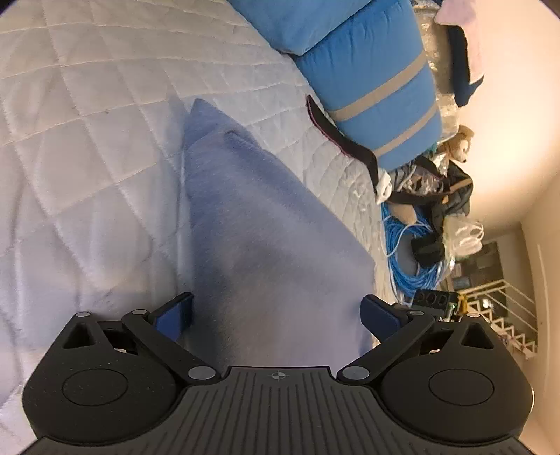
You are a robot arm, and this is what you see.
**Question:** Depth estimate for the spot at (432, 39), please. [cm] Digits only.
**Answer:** 47.4

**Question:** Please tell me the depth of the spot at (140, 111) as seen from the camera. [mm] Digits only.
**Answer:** 138

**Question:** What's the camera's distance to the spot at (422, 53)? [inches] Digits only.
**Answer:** 17.8

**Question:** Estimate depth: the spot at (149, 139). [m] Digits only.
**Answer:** 0.142

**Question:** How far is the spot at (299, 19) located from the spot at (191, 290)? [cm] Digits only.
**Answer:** 44.6

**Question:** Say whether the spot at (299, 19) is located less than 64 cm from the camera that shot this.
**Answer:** yes

